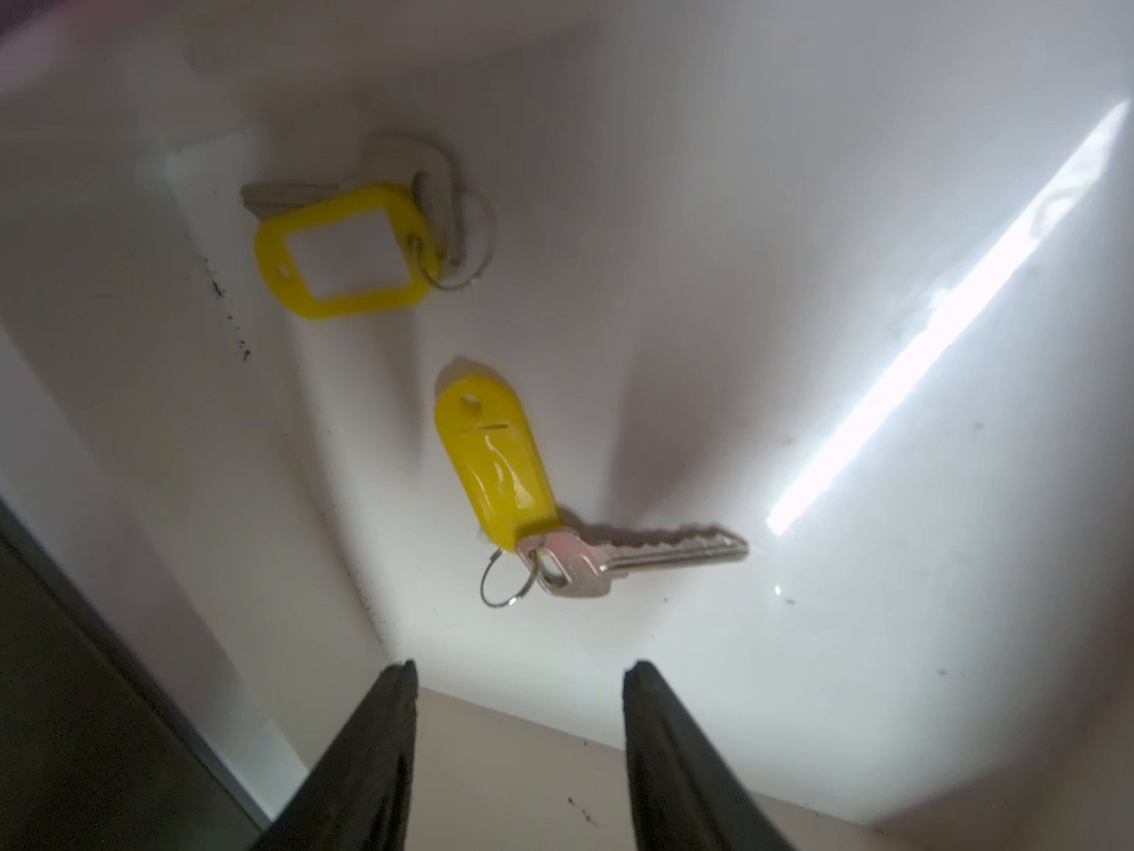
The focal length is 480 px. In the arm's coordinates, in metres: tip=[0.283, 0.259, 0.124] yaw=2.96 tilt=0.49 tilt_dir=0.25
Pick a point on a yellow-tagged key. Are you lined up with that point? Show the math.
Yellow-tagged key: pixel (478, 412)
Where the gripper would land: (577, 555)
Offset right in the picture ≈ -0.026 m
Offset up in the picture ≈ 0.033 m
Picture right, in the arm's axes = (cos(yaw), sin(yaw)) = (cos(2.96), sin(2.96)) = (-0.984, 0.181)
Picture up, in the arm's axes = (-sin(yaw), cos(yaw)) = (-0.181, -0.984)
Move = offset right × picture right + offset up × picture up = -0.026 × (-0.984, 0.181) + 0.033 × (-0.181, -0.984) = (0.020, -0.037) m
Goal = tip + move = (0.283, 0.259) + (0.020, -0.037) = (0.303, 0.222) m
Distance to move = √(0.020² + (-0.037)²) = 0.042 m
Lined up (within 0.02 m)? 0.042 ≥ 0.02, so no
